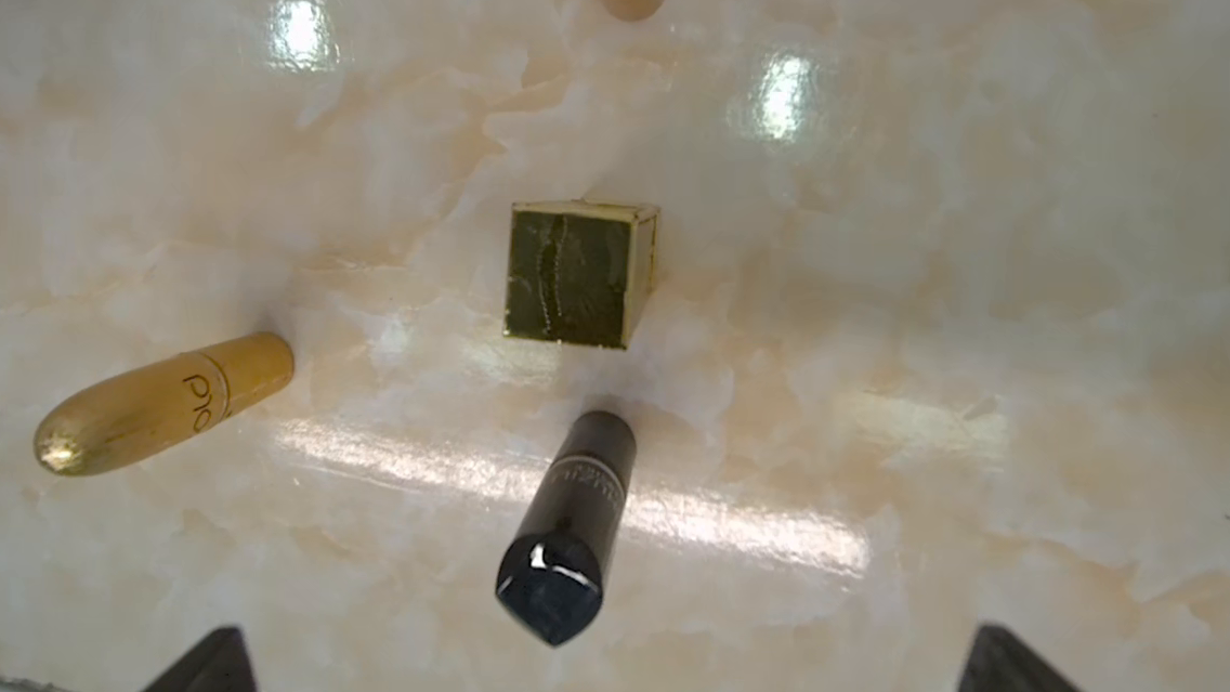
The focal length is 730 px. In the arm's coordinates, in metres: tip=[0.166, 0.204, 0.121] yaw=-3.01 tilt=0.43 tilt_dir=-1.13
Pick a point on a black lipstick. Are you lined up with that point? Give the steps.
Black lipstick: at (572, 519)
Spot straight below the gripper: (665, 434)
Gap right in the image ≈ -0.015 m
Gap up in the image ≈ 0.001 m
Image right, in the arm's axes = (cos(yaw), sin(yaw)) = (cos(-3.01), sin(-3.01)) = (-0.991, -0.131)
Image up, in the arm's axes = (-sin(yaw), cos(yaw)) = (0.131, -0.991)
Move = gap right * image right + gap up * image up = -0.015 * (-0.991, -0.131) + 0.001 * (0.131, -0.991) = (0.015, 0.001) m
Goal = tip + move = (0.166, 0.204) + (0.015, 0.001) = (0.181, 0.205) m
Length of the move = sqrt(0.015^2 + 0.001^2) = 0.015 m
Lined up (within 0.02 m)? 0.015 < 0.02, so yes
